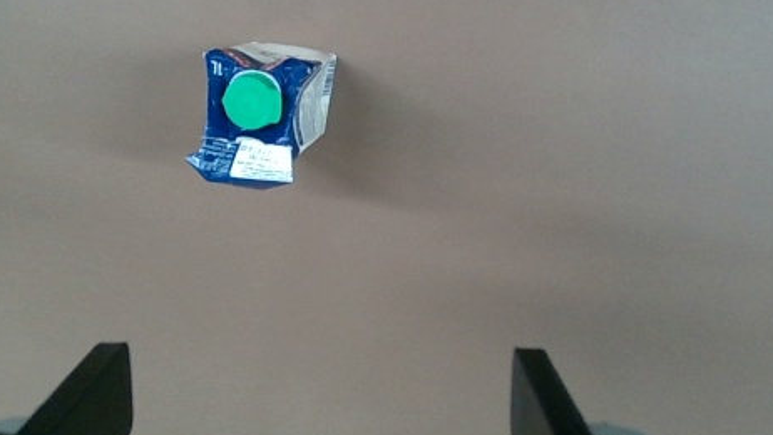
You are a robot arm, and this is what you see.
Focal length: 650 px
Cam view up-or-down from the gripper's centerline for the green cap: Up
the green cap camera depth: 0.370 m
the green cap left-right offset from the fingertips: 0.054 m left
